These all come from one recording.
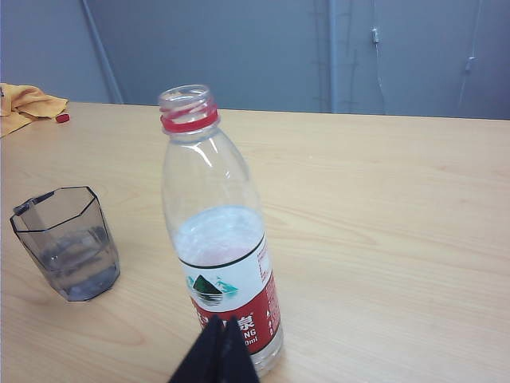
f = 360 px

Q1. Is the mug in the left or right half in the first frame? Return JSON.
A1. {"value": "left"}

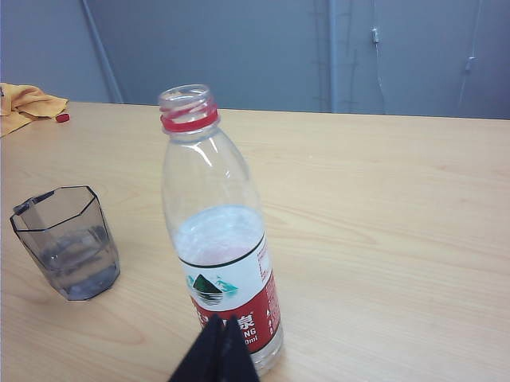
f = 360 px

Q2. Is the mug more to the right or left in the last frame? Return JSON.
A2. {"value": "left"}

